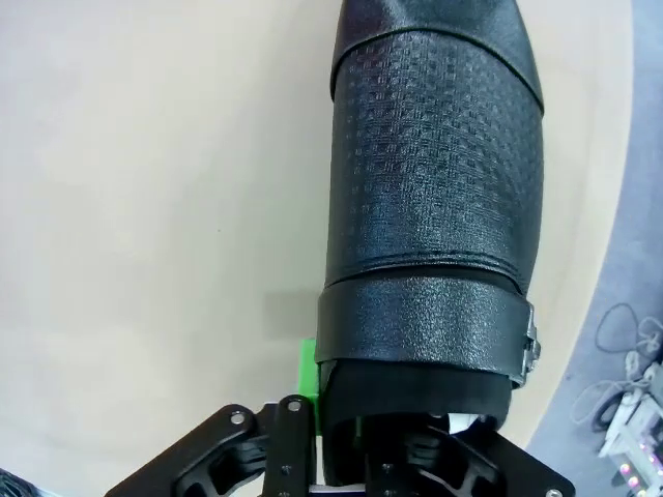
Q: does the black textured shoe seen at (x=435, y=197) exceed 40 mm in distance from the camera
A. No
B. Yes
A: B. Yes
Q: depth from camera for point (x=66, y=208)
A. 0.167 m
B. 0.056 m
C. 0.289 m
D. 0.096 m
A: A. 0.167 m
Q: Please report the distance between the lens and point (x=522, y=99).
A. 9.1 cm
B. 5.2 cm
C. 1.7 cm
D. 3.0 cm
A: A. 9.1 cm
